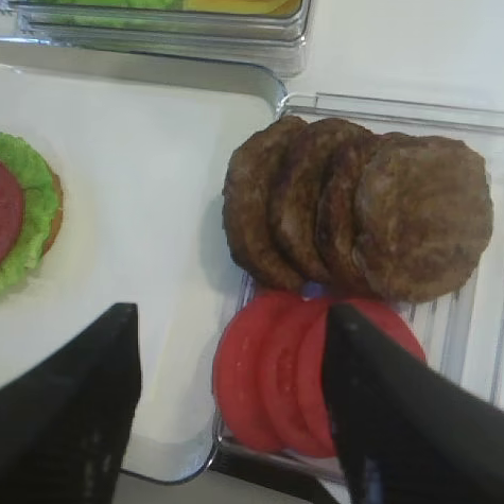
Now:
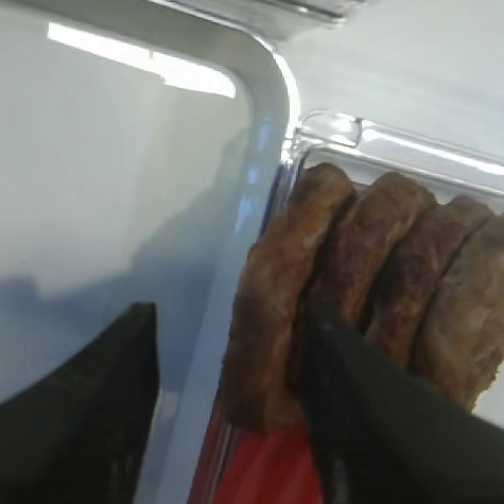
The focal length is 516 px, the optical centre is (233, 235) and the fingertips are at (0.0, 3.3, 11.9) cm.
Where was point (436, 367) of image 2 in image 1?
[362, 220]
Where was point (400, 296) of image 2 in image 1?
[332, 176]
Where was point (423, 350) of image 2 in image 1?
[354, 211]
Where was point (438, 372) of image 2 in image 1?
[364, 223]
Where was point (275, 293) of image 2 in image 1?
[243, 165]
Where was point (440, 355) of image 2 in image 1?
[362, 211]
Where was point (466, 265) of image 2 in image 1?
[378, 157]
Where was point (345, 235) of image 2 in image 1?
[294, 142]
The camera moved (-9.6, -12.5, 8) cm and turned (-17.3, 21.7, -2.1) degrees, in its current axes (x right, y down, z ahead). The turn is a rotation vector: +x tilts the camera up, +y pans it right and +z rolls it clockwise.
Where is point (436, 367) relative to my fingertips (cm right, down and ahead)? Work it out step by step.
In image 1: (362, 220)
Lens distortion: small
With the camera's turn undone = (362, 220) rotated by (17.3, -21.7, 2.1) degrees = (167, 59)
Parallax in y = 59 - 367 = -308 px
Pixels from centre = 59 - 235 = -176 px
Depth = (focal length × move down - pixels from centre × move ahead) / parallax = (516 × (-12.5) - (-176) × 8) / (-308) = (-6450 - (-1408)) / (-308) = -5042 / (-308) = 16.4 cm
Right of the camera = (x - centre x) × depth / focal length = (436 - 233) × 16.4 / 516 = 6.5 cm
Down from the camera = (y - centre y) × depth / focal length = (367 - 235) × 16.4 / 516 = 4.2 cm
Offset = (right, down, depth) - fingertips = (6.5, 4.2, 16.4) - (0.0, 3.3, 11.9) = (6.5, 0.9, 4.5) cm
Between the fingers? no
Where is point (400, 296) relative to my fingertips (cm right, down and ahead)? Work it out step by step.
In image 1: (332, 176)
Lens distortion: small
With the camera's turn undone = (332, 176) rotated by (17.3, -21.7, 2.1) degrees = (138, 6)
Parallax in y = 6 - 296 = -290 px
Pixels from centre = 6 - 235 = -229 px
Depth = (focal length × move down - pixels from centre × move ahead) / parallax = (516 × (-12.5) - (-229) × 8) / (-290) = (-6450 - (-1832)) / (-290) = -4618 / (-290) = 15.9 cm
Right of the camera = (x - centre x) × depth / focal length = (400 - 233) × 15.9 / 516 = 5.1 cm
Down from the camera = (y - centre y) × depth / focal length = (296 - 235) × 15.9 / 516 = 1.9 cm
Offset = (right, down, depth) - fingertips = (5.1, 1.9, 15.9) - (0.0, 3.3, 11.9) = (5.1, -1.4, 4.0) cm
Between the fingers? no
